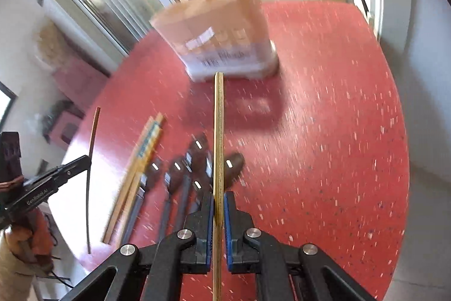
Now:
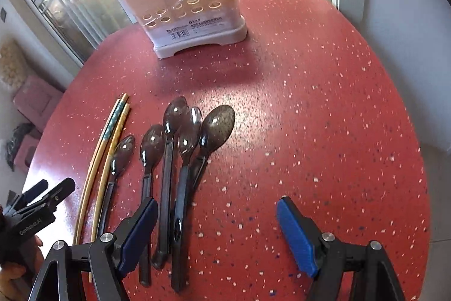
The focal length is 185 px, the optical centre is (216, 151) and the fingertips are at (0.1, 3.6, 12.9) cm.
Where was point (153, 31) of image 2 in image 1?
[184, 56]
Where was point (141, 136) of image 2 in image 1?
[167, 162]
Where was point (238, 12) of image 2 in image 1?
[268, 44]
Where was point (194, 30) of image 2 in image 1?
[223, 61]
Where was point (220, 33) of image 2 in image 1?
[249, 66]
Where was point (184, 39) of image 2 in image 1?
[214, 68]
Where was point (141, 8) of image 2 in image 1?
[171, 36]
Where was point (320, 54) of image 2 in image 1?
[342, 105]
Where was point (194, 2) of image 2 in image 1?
[222, 36]
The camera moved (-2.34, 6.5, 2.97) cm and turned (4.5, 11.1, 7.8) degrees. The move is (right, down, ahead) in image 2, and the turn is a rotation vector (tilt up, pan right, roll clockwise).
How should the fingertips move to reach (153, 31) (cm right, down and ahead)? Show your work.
Match in image 1: (184, 56)
Lens distortion: too large to triangulate
Depth ≈ 22.5 cm
Right of the camera ≈ -9.5 cm
Down from the camera ≈ -18.2 cm
From the fingertips = (right, down, depth) - fingertips = (-9.5, -18.2, 22.5) - (0.1, 3.6, 12.9) = (-9.6, -21.8, 9.6) cm
Between the fingers? no
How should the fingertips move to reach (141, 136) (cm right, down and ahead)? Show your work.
Match in image 1: (167, 162)
Lens distortion: small
Corrected for the turn = (167, 162) rotated by (-4.5, -11.1, -7.8) degrees = (129, 188)
Disparity in y = 188 - 136 = 52 px
Pixels from centre = 188 - 151 = 37 px
Depth = (focal length × move down - pixels from centre × move ahead) / disparity = (185 × 6.5 - 37 × 2.97) / 52 = (1202.5 - 109.89) / 52 = 1092.61 / 52 = 21.0 cm
Right of the camera ≈ -9.1 cm
Down from the camera ≈ -1.8 cm
From the fingertips = (right, down, depth) - fingertips = (-9.1, -1.8, 21.0) - (0.1, 3.6, 12.9) = (-9.2, -5.4, 8.1) cm
Between the fingers? no
